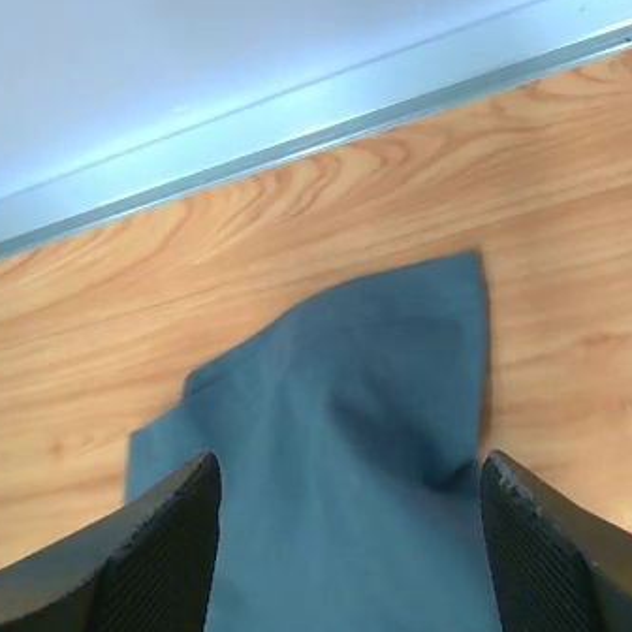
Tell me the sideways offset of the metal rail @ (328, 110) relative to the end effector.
Roughly 11 millimetres to the left for the metal rail @ (328, 110).
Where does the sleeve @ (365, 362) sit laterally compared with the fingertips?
Should be 4 millimetres to the right.
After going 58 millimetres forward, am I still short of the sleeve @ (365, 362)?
Yep
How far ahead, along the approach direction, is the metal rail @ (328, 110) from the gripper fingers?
The metal rail @ (328, 110): 202 millimetres.
